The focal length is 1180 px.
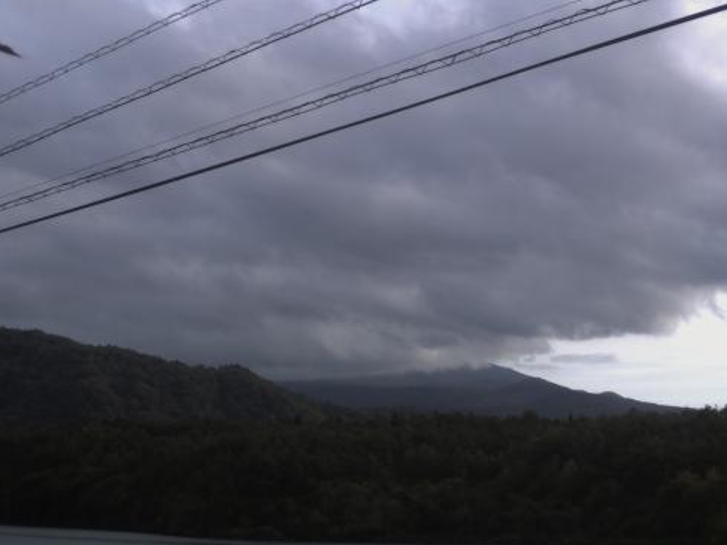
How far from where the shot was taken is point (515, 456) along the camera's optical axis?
5423cm

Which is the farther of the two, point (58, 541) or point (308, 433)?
point (308, 433)

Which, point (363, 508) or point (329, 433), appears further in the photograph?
point (329, 433)

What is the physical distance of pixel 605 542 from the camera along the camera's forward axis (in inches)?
1800

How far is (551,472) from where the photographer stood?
50389mm

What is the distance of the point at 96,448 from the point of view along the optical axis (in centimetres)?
6456

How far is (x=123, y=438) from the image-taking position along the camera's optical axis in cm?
6634

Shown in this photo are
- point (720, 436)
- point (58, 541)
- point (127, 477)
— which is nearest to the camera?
point (720, 436)

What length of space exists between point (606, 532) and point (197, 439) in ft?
88.2

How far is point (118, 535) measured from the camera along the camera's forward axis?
57771mm

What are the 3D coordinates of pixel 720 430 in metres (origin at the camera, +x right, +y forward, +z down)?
(13.49, 44.49, 5.98)

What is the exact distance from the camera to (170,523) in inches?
2324

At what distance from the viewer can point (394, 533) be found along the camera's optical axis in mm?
52107

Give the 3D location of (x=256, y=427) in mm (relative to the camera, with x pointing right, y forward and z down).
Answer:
(-6278, 69479, 9073)

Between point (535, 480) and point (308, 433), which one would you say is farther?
point (308, 433)

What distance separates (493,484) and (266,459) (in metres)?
12.1

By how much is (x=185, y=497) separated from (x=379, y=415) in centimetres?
2295

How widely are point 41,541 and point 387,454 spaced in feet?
55.9

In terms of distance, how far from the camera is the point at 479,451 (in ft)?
187

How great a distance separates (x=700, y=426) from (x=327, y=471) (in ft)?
60.6

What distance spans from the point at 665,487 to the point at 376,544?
45.1 ft

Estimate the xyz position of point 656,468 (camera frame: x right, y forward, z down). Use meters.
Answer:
(11.05, 44.54, 7.39)

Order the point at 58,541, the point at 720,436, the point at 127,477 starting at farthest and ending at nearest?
the point at 127,477
the point at 58,541
the point at 720,436
